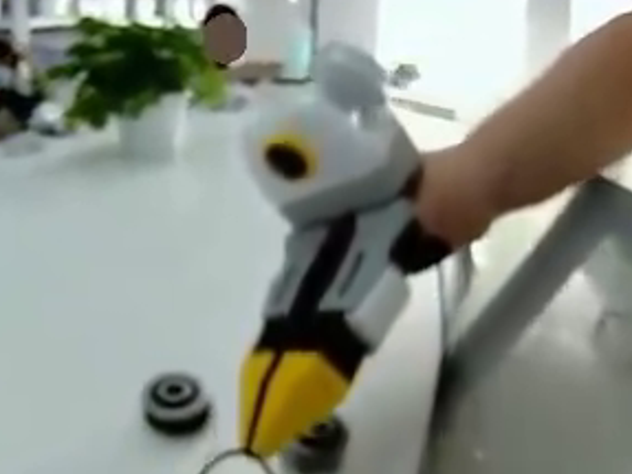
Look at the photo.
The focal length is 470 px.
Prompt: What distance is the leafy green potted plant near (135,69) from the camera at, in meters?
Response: 0.792

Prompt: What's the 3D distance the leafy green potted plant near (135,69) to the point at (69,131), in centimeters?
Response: 51.0

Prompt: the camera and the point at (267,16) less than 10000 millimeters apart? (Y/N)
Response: Y

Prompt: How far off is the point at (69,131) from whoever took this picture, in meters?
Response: 1.164

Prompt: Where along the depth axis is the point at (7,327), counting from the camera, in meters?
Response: 0.331

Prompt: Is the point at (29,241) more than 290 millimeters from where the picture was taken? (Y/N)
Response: Y

